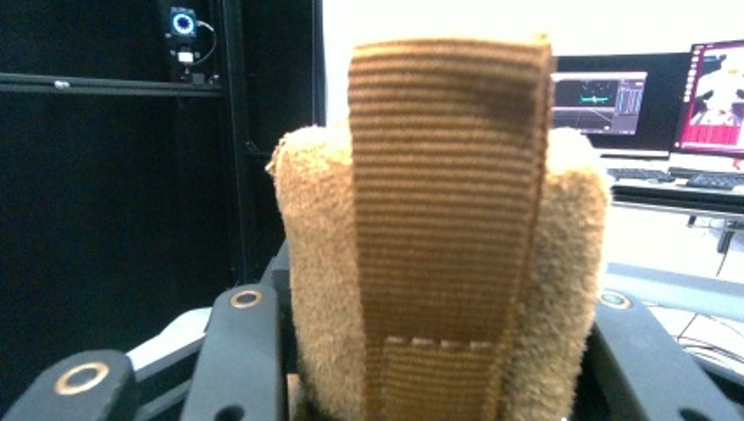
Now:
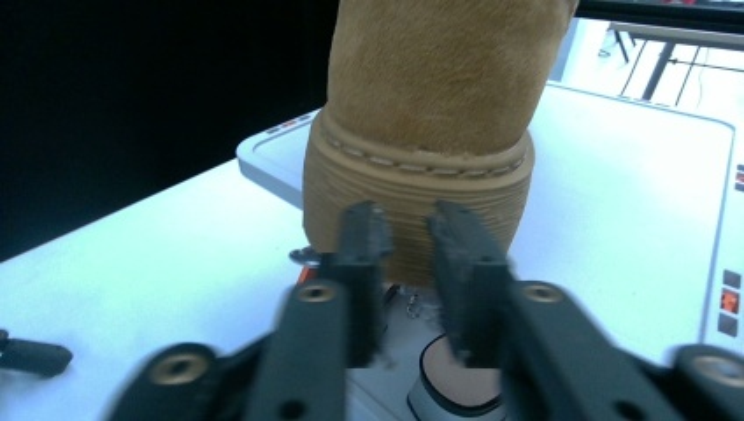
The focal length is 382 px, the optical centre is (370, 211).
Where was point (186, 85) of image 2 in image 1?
[106, 259]
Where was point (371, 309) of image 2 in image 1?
on the gripper
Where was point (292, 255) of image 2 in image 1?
out of view
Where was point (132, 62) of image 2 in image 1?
[43, 242]
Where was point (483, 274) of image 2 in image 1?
on the gripper
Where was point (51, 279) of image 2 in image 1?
out of view
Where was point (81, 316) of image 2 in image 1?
out of view
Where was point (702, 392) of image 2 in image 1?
on the gripper
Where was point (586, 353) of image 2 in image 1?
on the gripper
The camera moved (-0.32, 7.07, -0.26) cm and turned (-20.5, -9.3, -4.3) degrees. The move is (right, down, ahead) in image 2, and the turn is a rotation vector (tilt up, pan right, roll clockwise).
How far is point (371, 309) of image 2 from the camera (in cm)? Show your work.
In image 1: it moves with the camera, so can't triangulate
Depth ≈ 8.0 cm
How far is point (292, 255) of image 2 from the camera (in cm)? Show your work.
In image 1: out of view, so can't triangulate
Depth ≈ 27.6 cm
